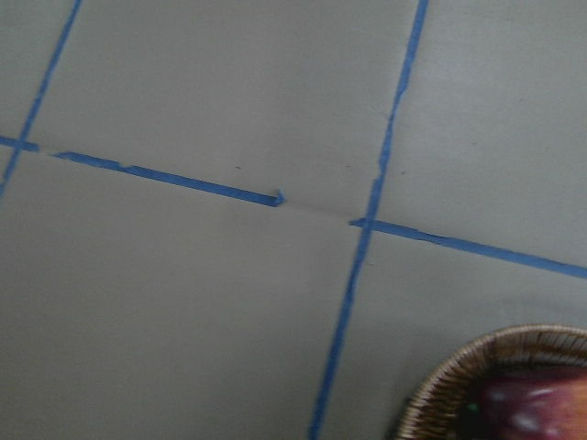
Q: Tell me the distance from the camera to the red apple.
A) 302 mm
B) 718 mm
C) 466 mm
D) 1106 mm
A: A)
